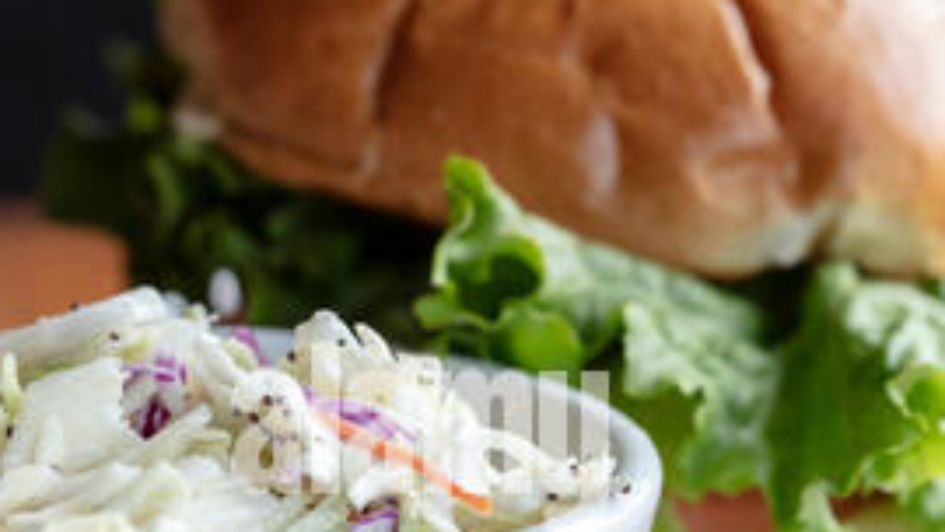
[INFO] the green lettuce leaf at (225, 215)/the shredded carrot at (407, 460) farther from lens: the green lettuce leaf
